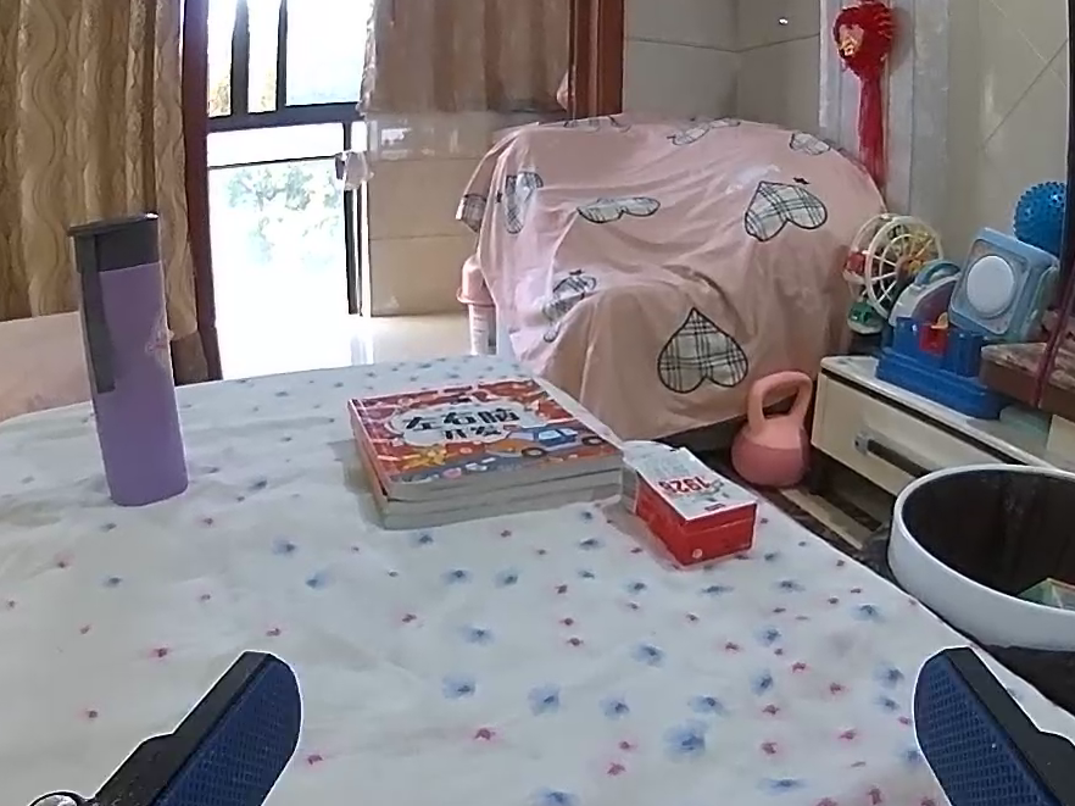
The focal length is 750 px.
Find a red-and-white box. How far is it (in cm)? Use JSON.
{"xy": [694, 511], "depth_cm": 40.8}
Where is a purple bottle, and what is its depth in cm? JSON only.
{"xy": [118, 257], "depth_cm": 39.2}
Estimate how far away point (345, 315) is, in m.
3.546
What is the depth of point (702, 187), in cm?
178.2
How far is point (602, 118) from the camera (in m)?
2.234
